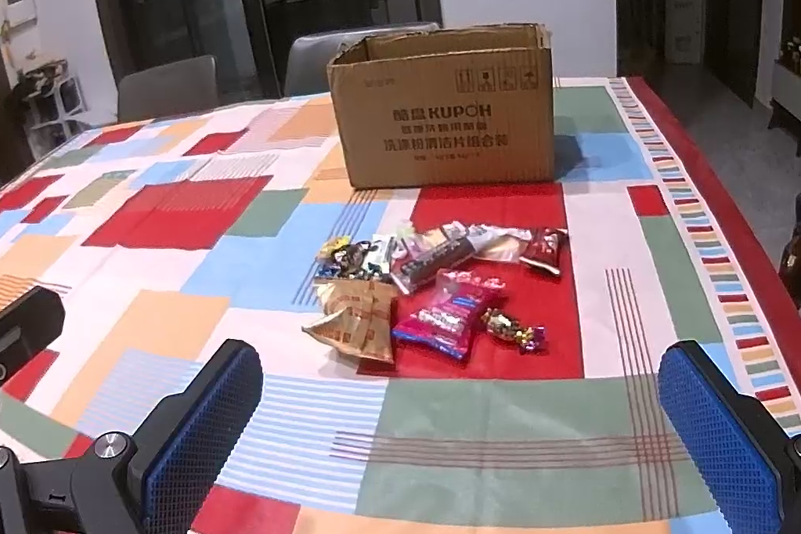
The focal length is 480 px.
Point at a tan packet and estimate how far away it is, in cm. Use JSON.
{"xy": [356, 315], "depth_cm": 32.5}
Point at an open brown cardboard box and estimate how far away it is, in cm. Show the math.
Position in the image: (444, 104)
Endpoints: (333, 111), (553, 102)
Apparent span = √((553 - 333)² + (111 - 102)²) = 220 px
Real span ≈ 23.2 cm
Depth = focal length · real span / apparent span = 480 · 23.2 / 220 = 50.6 cm
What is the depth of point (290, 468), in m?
0.254
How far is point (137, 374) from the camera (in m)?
0.320
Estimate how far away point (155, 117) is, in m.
1.033
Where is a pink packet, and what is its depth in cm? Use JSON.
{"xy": [442, 321], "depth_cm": 33.4}
